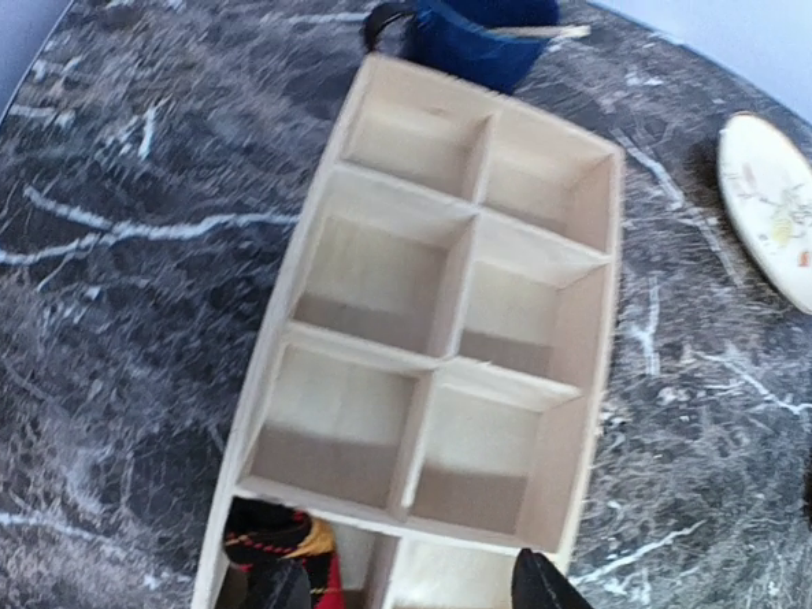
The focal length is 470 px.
<question>How far in the gripper's pointing direction does the wooden tray near (x=419, y=403) lie beyond the fingertips?</question>
<answer>about 12.8cm</answer>
<question>How far to the side of the end effector does the wooden tray near (x=419, y=403) lie?</question>
<answer>right by 0.7cm</answer>
